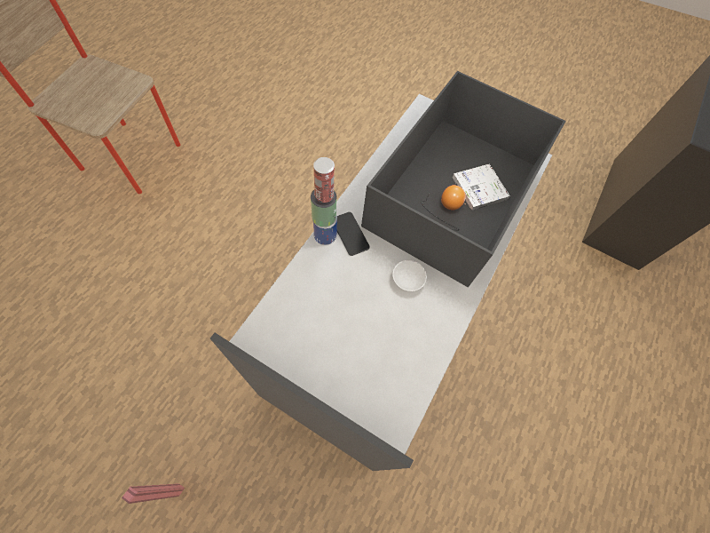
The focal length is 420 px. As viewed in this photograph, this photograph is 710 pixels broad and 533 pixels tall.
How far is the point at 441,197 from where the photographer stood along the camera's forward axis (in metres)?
1.418

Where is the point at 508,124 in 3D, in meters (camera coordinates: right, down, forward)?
(0.548, -0.504, 1.485)

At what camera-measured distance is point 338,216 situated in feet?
4.590

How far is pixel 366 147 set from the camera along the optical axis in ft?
8.441

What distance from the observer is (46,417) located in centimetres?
179.0

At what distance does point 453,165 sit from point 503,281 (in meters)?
0.920

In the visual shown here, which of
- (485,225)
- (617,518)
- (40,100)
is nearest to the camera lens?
(485,225)

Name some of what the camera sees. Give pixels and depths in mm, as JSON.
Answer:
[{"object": "bowl", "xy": [409, 275], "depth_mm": 1321}, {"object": "phone", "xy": [351, 234], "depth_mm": 1370}, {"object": "can", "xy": [323, 210], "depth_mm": 1176}]

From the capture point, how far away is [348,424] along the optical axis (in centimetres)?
101.9

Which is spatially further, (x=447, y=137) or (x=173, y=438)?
(x=173, y=438)

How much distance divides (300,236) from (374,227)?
97.4cm

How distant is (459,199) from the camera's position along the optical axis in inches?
54.29

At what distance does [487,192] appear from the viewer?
145.9 centimetres

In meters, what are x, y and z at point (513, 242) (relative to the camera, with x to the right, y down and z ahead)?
(0.884, -0.136, 2.329)

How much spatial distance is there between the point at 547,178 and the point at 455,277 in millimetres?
1610

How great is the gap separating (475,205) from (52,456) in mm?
1958

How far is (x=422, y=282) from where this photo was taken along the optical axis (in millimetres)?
1300

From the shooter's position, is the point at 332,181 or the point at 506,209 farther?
the point at 506,209
